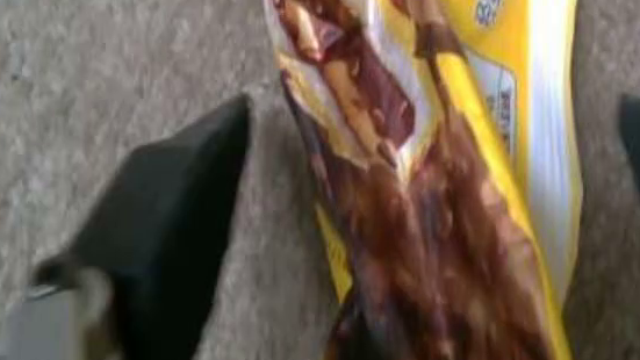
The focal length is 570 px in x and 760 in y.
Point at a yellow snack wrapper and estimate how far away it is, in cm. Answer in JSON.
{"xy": [431, 92], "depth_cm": 9.9}
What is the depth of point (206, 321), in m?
0.10
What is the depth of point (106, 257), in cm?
8.3
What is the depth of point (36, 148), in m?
0.13
